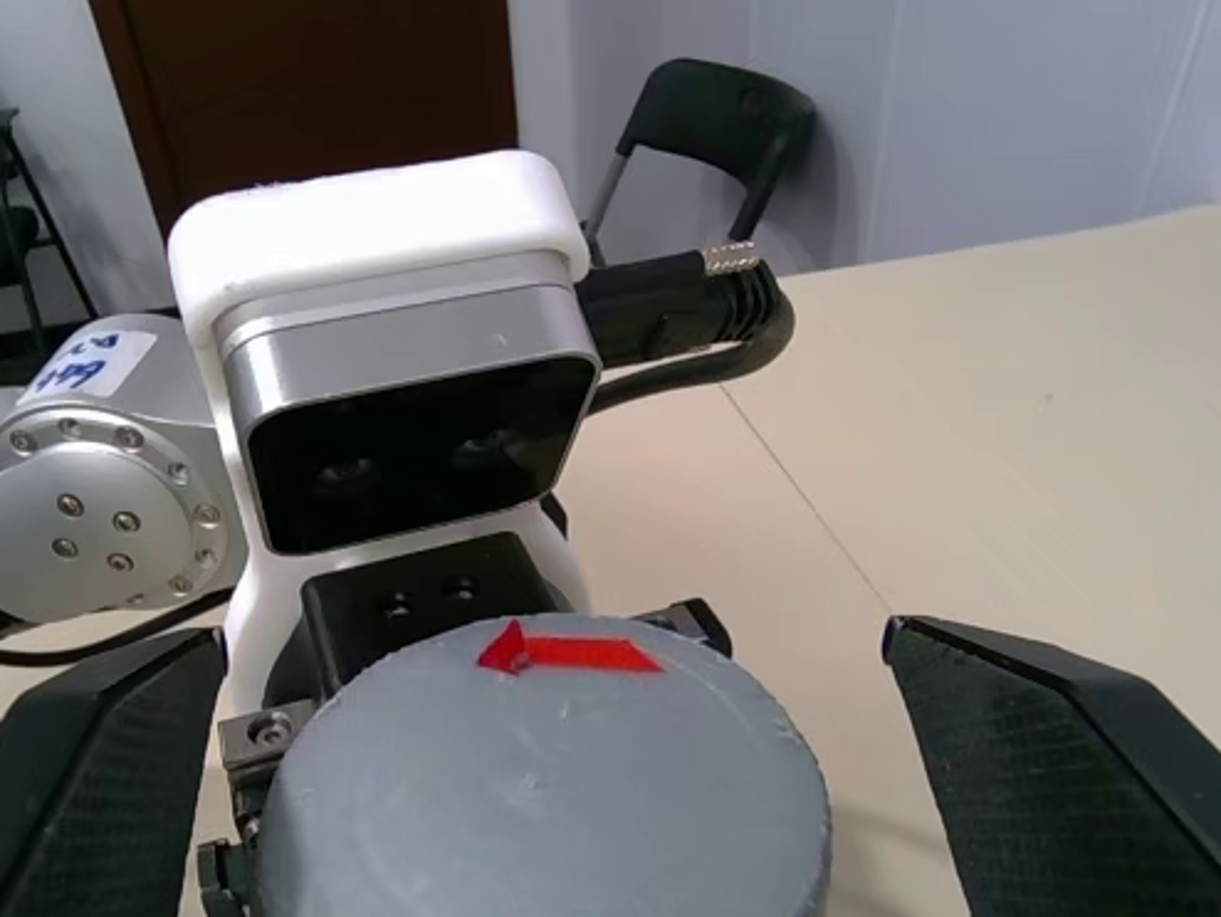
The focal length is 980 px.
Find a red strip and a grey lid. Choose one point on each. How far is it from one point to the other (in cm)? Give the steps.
Red strip: pixel (512, 651), depth ~ 9.4 cm
Grey lid: pixel (545, 881), depth ~ 7.2 cm
Offset in the image plane ~ 1.5 cm
Depth offset = 9.4 - 7.2 = 2.2 cm
Distance = sqrt(offset in the image plane**2 + depth offset**2) = sqrt(1.5**2 + 2.2**2) = 2.7 cm
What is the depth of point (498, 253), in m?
0.11
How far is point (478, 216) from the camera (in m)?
0.11
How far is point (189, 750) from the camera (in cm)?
8.9
